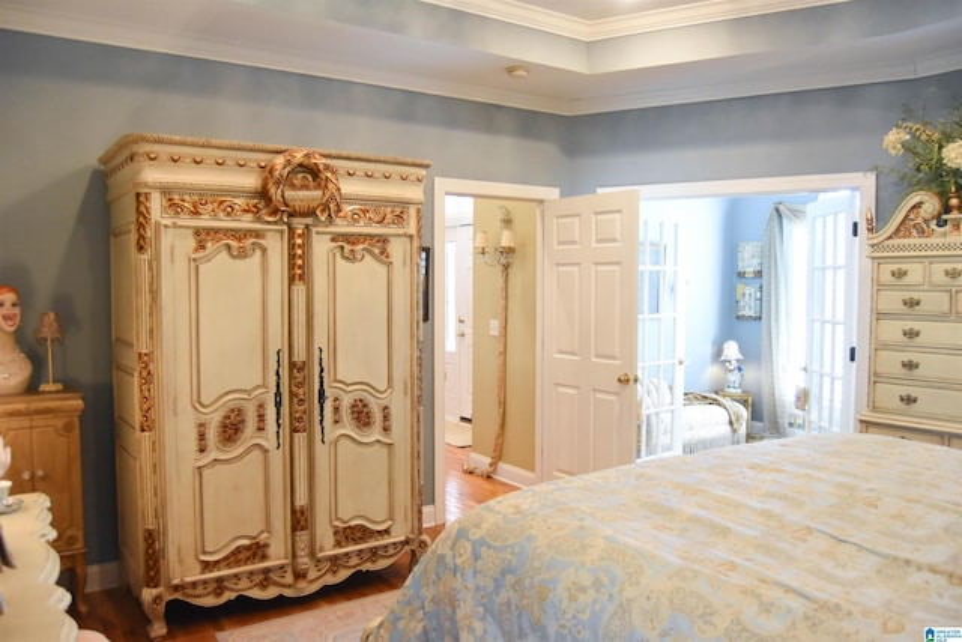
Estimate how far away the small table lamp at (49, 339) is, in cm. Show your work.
Opposite edges: (49, 311), (51, 392)
True size ~ 35.1 cm
Size in the image = sqrt((51 - 49)**2 + (392 - 311)**2) = 81 px
Focal length ~ 740 px
Distance from the camera = focal length * true size / size in the image = 740 * 35.1 / 81 = 320.7 cm
